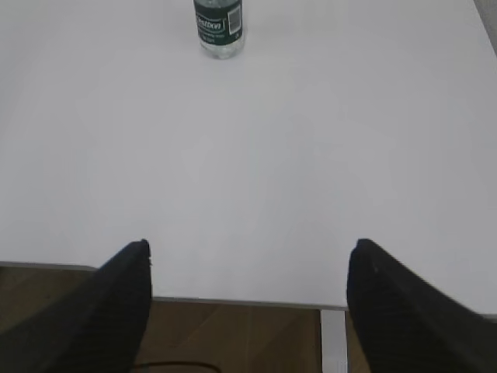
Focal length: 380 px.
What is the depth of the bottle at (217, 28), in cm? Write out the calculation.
Actual size ≈ 5.4 cm
Edge pixels: (198, 30), (242, 26)
Size in the image = √((242 − 198)² + (30 − 26)²) = 44 px
Depth = focal length × actual size / size in the image = 380 × 5.4 / 44 = 46.6 cm
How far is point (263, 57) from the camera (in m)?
0.499
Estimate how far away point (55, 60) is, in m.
0.498
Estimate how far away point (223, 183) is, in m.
0.399
